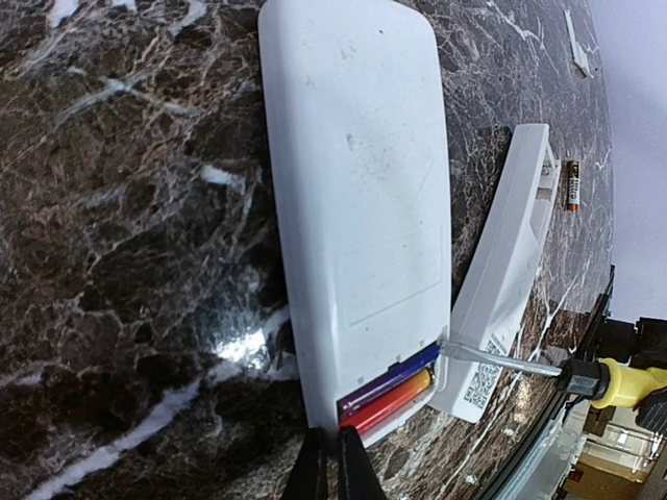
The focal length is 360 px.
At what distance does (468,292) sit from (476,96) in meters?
0.088

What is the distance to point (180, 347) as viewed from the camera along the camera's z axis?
7.6 centimetres

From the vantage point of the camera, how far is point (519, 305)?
0.142m

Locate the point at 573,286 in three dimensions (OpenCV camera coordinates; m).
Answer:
(0.250, 0.036, 0.298)

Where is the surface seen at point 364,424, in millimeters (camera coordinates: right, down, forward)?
(11, 50, 94)

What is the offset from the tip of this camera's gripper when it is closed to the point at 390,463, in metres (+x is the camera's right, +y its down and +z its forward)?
(0.026, 0.036, 0.041)

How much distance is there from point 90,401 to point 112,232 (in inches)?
1.50

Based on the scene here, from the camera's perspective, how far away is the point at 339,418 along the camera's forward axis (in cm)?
8.8

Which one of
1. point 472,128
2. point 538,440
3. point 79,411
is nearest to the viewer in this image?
point 79,411

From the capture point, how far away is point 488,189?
6.05 inches

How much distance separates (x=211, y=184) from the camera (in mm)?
77

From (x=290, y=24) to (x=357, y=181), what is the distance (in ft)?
0.124

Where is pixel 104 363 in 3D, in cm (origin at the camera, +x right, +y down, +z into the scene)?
(-4.8, 2.4, 6.5)

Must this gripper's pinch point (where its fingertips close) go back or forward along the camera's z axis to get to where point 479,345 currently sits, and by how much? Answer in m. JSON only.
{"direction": "forward", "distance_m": 0.029}

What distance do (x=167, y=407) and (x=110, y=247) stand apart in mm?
40

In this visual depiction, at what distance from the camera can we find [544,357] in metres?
0.257

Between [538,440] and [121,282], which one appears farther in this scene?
[538,440]

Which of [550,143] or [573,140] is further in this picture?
[573,140]

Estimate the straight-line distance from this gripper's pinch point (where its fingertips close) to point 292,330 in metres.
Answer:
0.035

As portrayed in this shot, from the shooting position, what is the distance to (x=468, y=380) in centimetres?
11.9

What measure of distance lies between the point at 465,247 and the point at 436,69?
80 mm

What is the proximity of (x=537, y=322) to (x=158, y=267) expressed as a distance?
251 millimetres

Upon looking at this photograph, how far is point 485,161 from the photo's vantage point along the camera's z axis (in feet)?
0.492

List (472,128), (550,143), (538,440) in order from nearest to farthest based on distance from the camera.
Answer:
(472,128), (550,143), (538,440)

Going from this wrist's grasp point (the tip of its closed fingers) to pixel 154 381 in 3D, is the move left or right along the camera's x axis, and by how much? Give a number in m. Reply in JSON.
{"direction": "left", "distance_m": 0.042}

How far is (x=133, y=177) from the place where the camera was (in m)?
0.066
